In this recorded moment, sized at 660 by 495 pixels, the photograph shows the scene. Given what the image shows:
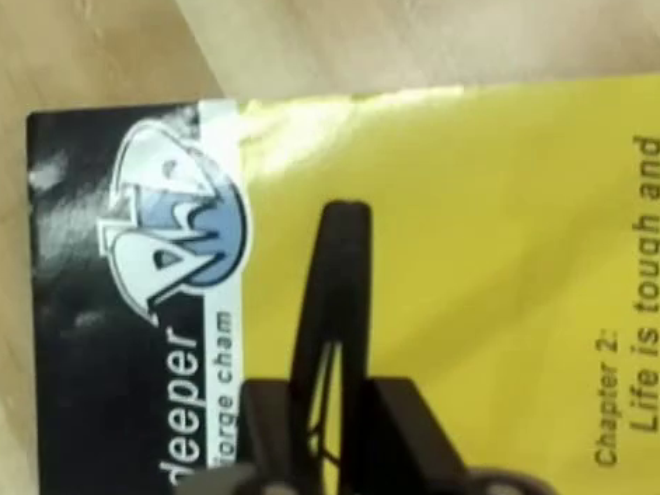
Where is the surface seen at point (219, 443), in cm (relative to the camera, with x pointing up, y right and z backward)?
(-5.5, -3.1, -28.7)

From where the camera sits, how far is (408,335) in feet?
0.932

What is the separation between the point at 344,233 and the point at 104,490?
0.146 m

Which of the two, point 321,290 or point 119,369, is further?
point 119,369

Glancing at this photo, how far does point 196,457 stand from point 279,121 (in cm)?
9.7

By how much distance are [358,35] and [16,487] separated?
0.170 m

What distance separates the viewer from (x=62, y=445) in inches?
11.42

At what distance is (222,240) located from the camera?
0.287 m

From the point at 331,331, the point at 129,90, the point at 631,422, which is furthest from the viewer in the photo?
the point at 129,90

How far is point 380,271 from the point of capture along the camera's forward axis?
0.935 ft

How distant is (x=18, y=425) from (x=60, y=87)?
0.105m

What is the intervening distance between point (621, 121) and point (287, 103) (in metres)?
0.084

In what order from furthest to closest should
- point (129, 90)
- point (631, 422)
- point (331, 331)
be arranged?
point (129, 90) > point (631, 422) > point (331, 331)

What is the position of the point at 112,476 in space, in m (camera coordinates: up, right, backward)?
(-0.066, -0.063, -0.289)

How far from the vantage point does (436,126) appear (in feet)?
0.931

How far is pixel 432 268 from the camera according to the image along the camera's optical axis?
28.4cm

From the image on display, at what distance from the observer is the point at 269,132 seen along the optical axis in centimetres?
28.6

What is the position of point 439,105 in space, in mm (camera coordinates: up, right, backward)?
(37, 27, -284)

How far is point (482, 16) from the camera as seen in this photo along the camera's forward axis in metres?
0.295

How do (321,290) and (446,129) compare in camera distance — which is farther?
(446,129)

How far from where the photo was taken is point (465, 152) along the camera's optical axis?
0.283m

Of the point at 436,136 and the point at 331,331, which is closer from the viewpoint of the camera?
the point at 331,331
